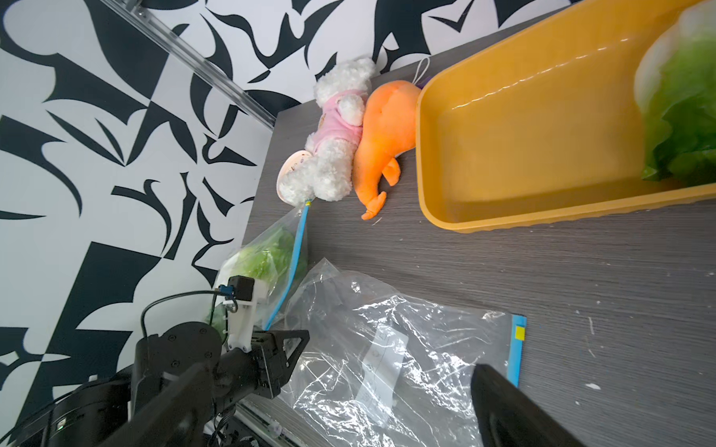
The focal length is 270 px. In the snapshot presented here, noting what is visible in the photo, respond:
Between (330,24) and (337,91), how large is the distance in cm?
13.6

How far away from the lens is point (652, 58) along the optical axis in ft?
0.924

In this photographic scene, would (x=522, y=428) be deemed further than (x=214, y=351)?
No

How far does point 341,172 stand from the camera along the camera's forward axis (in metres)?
0.433

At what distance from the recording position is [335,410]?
0.430 meters

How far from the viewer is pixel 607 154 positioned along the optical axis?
0.322 metres

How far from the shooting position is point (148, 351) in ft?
0.760

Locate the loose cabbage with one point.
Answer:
(698, 109)

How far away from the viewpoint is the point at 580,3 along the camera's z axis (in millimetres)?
326

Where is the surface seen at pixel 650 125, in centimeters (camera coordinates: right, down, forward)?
(28.5, -8.9, 27.2)

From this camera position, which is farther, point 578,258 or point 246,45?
point 246,45

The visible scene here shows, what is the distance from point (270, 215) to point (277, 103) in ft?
1.048

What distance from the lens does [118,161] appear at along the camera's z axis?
56.1 centimetres

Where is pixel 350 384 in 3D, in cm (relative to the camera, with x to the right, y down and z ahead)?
(-1.4, 24.4, 42.9)

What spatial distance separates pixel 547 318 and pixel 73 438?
0.485 m

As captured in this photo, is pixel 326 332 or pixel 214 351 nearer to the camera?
pixel 214 351

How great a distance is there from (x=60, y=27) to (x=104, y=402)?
0.650m

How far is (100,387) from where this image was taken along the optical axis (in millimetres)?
254
